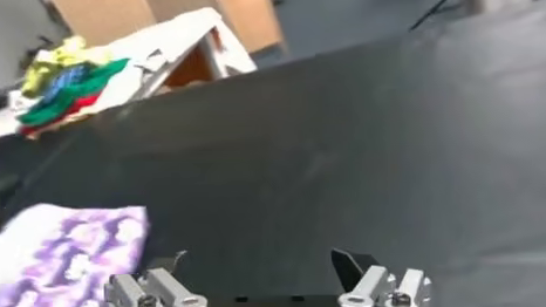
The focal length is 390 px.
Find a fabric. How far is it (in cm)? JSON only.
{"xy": [41, 116], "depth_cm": 91.5}
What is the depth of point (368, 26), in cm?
253.0
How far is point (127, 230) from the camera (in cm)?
39.4
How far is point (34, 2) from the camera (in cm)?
377.3
